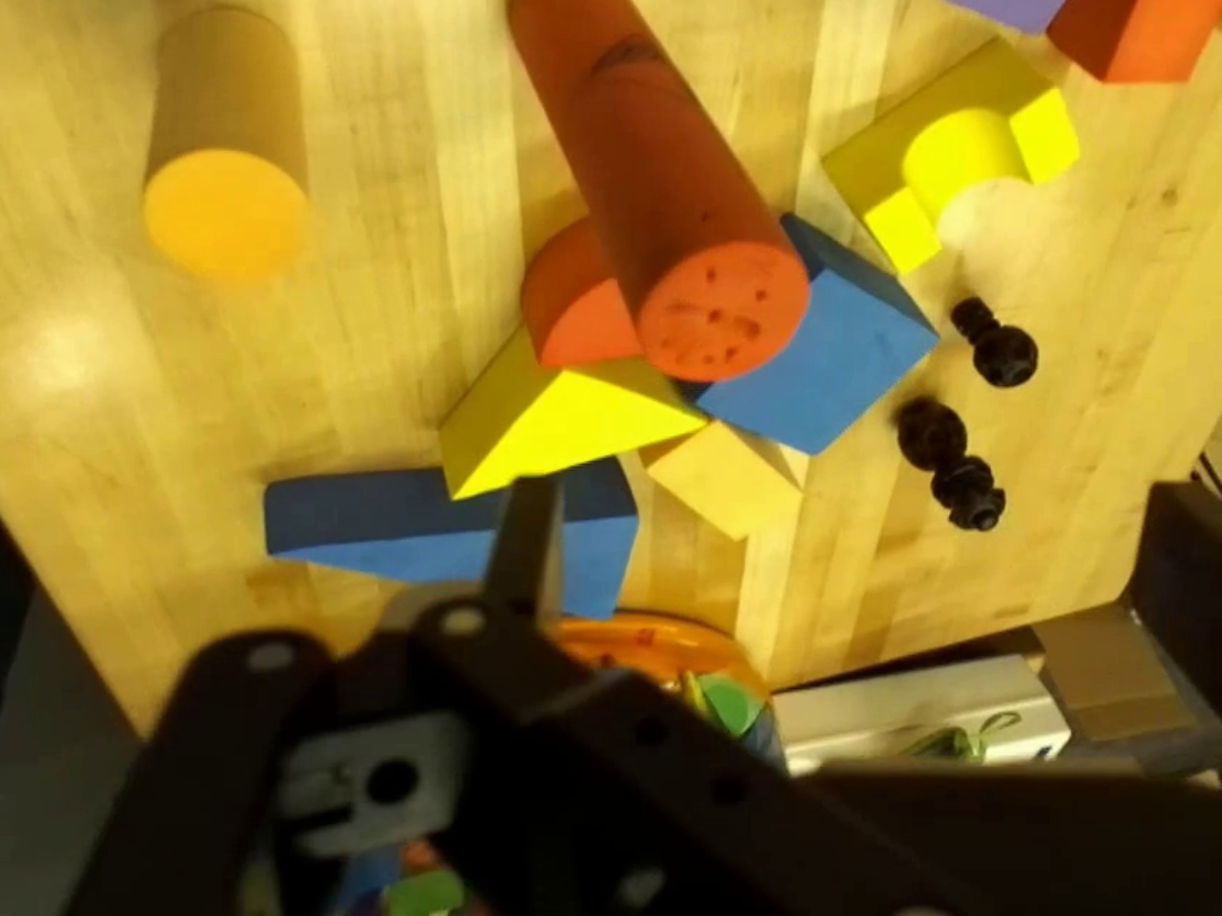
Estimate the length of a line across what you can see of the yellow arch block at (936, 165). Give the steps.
True size ≈ 7.7 cm
Endpoints: (856, 218), (1055, 87)
Size in pixels = √((1055 - 856)² + (218 - 87)²) = 238 px
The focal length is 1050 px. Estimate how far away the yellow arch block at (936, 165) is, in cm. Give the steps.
Depth = focal length × true size / size in pixels = 1050 × 7.7 / 238 = 34.0 cm
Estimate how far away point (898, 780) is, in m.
0.094
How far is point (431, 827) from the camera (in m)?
0.114
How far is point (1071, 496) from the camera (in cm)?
60.7
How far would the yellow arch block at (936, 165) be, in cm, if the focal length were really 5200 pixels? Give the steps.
Depth = focal length × true size / size in pixels = 5200 × 7.7 / 238 = 168.2 cm
